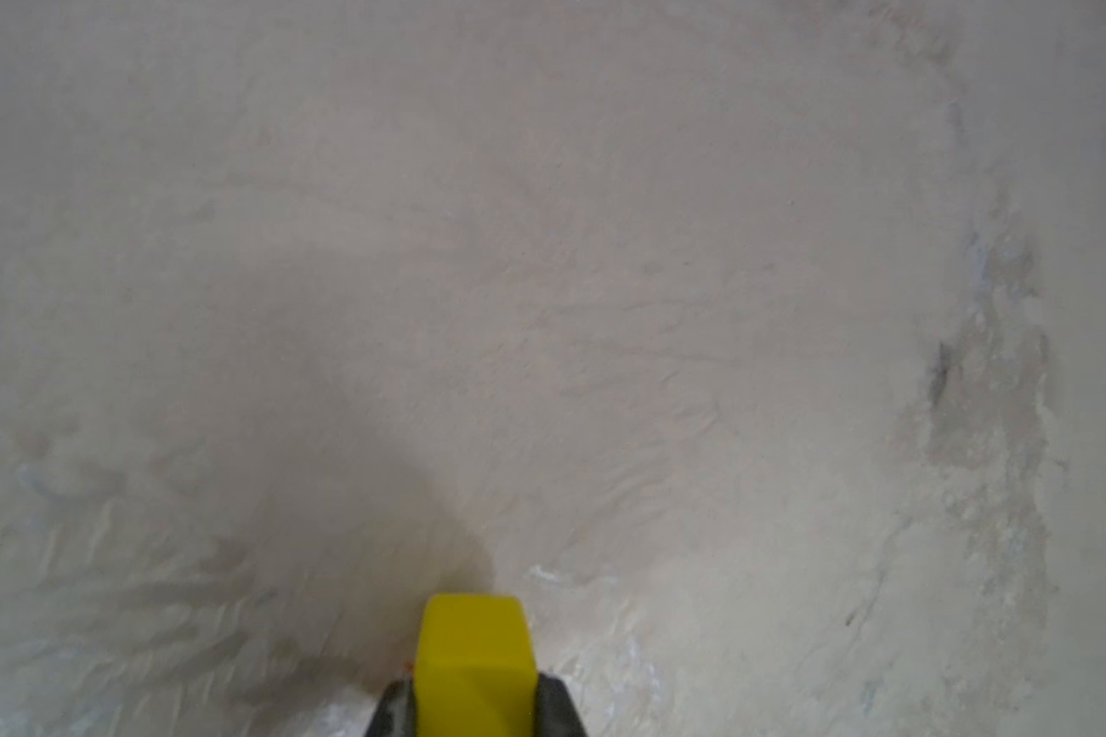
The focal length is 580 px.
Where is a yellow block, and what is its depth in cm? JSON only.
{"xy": [473, 668], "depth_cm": 8.7}
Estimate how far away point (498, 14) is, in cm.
12.0
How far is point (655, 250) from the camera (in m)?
0.139
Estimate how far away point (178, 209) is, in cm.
9.7
